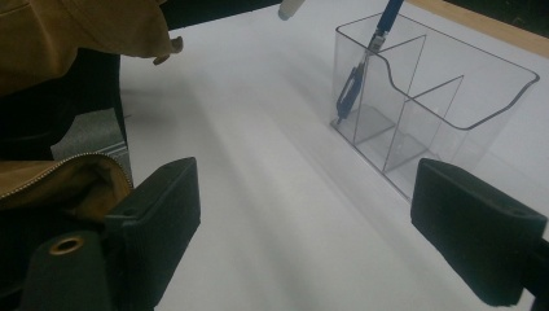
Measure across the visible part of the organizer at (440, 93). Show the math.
Real size: about 11.6 cm
Edge pixels: (385, 175), (445, 35)
Size in pixels = sqrt((445 - 385)^2 + (175 - 35)^2) = 152 px
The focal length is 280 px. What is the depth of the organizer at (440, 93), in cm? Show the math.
Distance = focal length * real size / size in pixels = 280 * 11.6 / 152 = 21.4 cm
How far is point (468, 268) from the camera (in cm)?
7.3
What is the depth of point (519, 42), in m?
0.414
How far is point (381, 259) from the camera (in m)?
0.201
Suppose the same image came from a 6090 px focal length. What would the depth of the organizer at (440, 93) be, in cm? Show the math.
Distance = focal length * real size / size in pixels = 6090 * 11.6 / 152 = 464.8 cm
